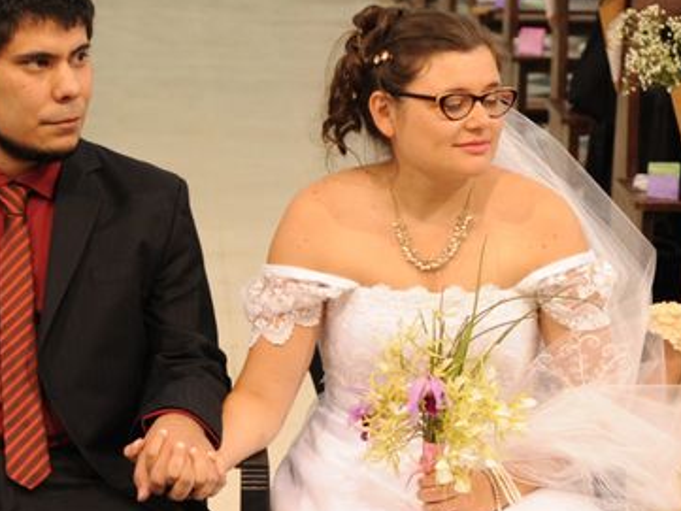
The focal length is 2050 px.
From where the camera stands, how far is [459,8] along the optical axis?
10.4 metres

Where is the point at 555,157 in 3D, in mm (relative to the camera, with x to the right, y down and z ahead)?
(417, -190, 3971)

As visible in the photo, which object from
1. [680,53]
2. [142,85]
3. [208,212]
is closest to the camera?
[680,53]

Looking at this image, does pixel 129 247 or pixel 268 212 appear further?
pixel 268 212

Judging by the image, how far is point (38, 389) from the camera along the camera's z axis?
3.39 metres

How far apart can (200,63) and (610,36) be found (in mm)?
4020

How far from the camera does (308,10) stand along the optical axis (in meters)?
11.3

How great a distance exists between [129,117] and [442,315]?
18.5 feet

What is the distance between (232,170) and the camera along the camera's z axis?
8145 mm

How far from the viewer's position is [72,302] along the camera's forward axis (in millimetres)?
3424

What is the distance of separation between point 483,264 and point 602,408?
344 millimetres

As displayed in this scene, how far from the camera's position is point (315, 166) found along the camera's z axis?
8.21 m

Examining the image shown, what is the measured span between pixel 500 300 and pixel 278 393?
42 centimetres

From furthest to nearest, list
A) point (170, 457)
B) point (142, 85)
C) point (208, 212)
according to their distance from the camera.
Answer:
point (142, 85) → point (208, 212) → point (170, 457)

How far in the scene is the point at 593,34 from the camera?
7.06 m

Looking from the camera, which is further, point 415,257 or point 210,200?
point 210,200

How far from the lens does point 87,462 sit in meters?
3.42

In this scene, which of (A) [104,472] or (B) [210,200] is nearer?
(A) [104,472]

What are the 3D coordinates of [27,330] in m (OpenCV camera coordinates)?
(-0.51, 0.12, 3.39)

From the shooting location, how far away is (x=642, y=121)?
646cm

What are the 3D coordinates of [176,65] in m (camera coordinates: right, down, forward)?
(-0.80, -0.93, 10.01)

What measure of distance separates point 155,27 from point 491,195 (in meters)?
7.43

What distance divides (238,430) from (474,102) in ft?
2.22
